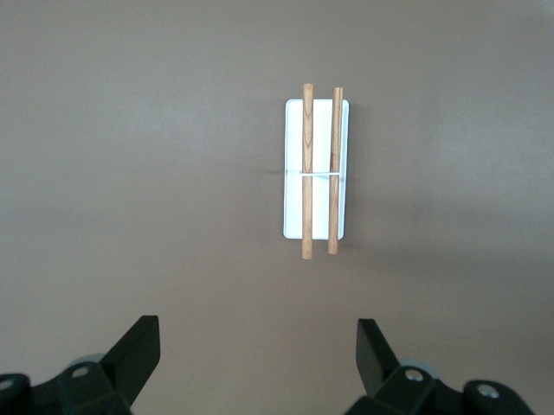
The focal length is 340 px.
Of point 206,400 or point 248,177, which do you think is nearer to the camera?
point 248,177

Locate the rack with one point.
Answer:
(316, 169)

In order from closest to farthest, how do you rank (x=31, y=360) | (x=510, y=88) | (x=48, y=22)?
(x=510, y=88) → (x=48, y=22) → (x=31, y=360)

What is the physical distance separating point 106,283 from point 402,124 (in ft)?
2.015

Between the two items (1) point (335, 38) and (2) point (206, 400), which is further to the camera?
(2) point (206, 400)

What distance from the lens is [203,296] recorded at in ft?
2.068

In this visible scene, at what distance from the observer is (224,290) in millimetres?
626

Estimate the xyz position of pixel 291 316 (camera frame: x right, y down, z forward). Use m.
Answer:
(0.021, 0.195, 0.624)

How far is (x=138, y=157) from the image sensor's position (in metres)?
0.602

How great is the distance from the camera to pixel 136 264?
630 millimetres

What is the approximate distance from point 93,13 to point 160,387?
704 millimetres

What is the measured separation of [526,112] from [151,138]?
63.8 cm

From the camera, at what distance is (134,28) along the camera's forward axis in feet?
1.871

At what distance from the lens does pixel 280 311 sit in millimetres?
624

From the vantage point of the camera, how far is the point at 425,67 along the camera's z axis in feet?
1.798

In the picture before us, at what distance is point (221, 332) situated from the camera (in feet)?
2.093

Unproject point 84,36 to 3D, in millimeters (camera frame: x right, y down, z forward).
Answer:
(-339, -304, 578)

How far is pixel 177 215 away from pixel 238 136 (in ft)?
0.597
